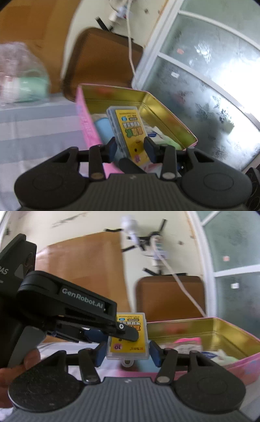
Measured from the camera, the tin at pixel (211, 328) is 385 millimetres away.
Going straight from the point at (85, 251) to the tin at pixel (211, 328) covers 659 millimetres.
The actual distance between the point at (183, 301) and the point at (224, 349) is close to 311 millimetres.
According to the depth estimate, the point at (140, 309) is 554 millimetres from the camera.
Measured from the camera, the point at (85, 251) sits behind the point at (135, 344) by 376 millimetres.
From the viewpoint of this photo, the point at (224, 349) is 269 millimetres away.
